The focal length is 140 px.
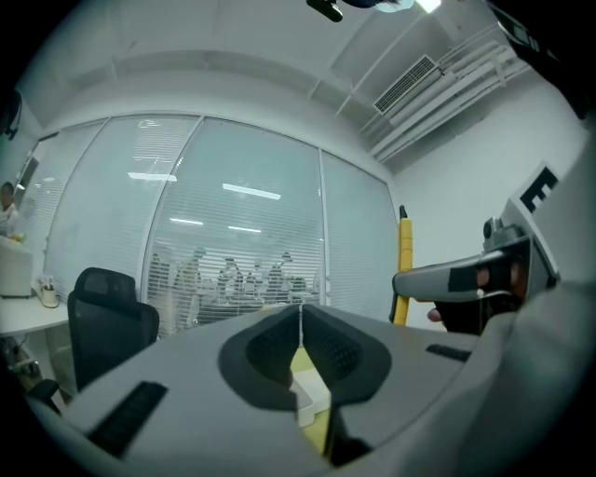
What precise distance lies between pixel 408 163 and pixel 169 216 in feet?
8.468

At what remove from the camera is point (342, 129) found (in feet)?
4.924

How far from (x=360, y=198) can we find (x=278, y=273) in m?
1.038

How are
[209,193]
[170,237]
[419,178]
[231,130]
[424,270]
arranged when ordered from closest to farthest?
[424,270], [170,237], [209,193], [231,130], [419,178]

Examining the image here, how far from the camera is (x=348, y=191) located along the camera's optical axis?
1215 mm

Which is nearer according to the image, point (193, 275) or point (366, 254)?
point (193, 275)

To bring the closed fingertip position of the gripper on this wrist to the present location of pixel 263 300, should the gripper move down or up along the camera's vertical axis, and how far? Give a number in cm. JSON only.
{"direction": "down", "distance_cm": 29.1}

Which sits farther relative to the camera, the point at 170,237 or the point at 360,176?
the point at 360,176

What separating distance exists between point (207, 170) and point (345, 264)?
3.760 feet

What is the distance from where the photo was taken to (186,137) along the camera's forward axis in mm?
708

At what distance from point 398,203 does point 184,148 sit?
2.268 metres

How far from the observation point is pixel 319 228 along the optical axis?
38.53 inches

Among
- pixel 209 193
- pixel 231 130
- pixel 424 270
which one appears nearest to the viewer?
pixel 424 270

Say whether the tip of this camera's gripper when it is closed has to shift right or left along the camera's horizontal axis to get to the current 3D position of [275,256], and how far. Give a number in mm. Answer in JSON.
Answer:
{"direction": "left", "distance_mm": 141}

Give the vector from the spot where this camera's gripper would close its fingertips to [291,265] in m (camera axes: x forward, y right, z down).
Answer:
(0.722, -0.044, 0.116)

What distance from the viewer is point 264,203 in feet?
2.796

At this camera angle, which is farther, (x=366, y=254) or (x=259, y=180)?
(x=366, y=254)

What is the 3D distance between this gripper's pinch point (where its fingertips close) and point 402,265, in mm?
105

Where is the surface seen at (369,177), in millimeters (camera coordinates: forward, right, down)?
(1445, 822, -700)

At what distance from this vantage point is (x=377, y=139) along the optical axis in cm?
167.9

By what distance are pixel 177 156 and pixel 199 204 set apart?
40.1cm

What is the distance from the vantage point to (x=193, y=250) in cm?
62.9

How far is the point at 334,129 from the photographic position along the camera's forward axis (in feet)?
4.651

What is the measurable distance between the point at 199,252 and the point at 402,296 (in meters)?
0.811

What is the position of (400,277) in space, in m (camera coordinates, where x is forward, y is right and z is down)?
(0.112, 0.097, 0.037)

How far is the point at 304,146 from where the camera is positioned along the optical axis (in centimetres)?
113.1

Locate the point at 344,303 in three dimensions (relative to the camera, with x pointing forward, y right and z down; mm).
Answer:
(913, 326, 462)
